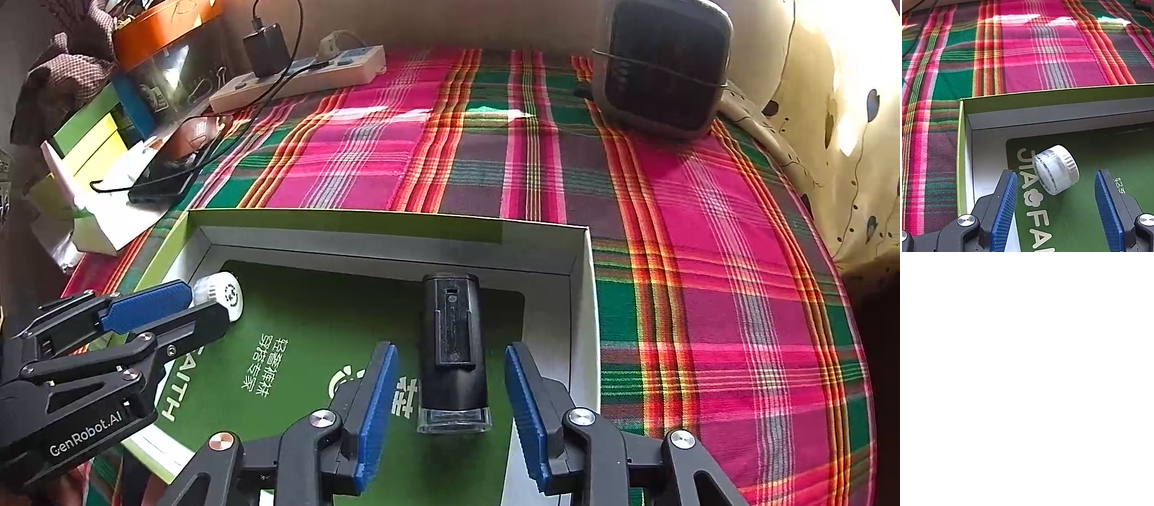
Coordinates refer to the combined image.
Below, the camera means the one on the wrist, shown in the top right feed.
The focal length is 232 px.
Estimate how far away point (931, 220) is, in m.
0.123
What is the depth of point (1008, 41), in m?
0.242
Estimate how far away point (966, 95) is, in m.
0.188
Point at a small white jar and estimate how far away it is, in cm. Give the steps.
Position in the image: (1057, 169)
Edges: (1046, 149), (1065, 189)
Size in the image = √((1065 − 1046)² + (189 − 149)²) = 44 px
Actual size ≈ 2.6 cm
Depth = focal length × actual size ÷ size in the image = 232 × 2.6 ÷ 44 = 13.7 cm
